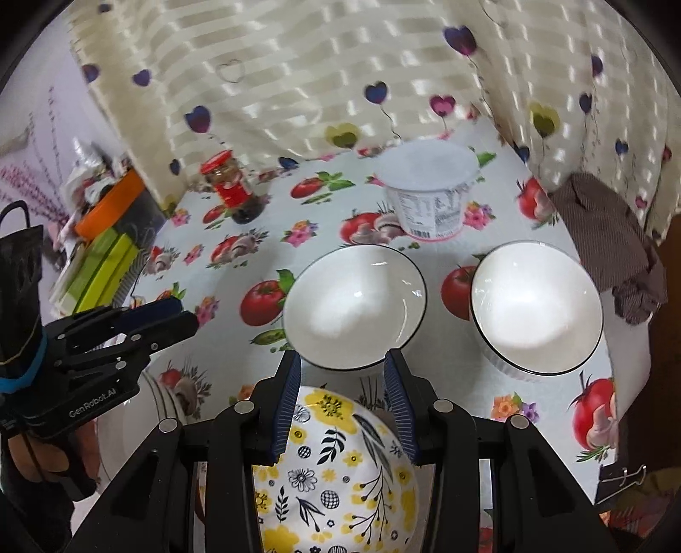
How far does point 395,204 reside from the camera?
11.10 inches

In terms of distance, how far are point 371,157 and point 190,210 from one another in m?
0.457

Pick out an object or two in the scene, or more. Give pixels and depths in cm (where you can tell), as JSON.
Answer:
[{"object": "red-capped jar", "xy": [232, 187], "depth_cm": 39.9}, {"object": "white lidded tub", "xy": [430, 187], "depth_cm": 22.4}, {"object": "yellow-flowered plate", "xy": [336, 464], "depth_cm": 17.9}, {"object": "brown cloth", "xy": [613, 243]}]

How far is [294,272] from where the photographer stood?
1.104 ft

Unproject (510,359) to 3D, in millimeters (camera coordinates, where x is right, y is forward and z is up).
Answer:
(150, 189, -62)

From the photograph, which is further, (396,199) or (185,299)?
(185,299)

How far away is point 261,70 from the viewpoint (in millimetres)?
333

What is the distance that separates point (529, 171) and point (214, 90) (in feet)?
1.786

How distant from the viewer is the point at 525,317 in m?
0.201

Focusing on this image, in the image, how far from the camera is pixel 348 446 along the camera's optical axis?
0.183m

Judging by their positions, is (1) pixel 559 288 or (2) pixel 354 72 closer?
(1) pixel 559 288

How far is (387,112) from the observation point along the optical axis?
1.323 feet

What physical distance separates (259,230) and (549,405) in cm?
46.1

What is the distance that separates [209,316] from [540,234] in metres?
0.445

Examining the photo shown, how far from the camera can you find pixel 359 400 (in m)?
0.216

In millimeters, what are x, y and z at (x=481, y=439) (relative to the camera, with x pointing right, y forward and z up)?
(43, 62, -46)

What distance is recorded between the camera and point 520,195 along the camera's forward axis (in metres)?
0.268

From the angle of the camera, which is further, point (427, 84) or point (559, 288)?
point (427, 84)
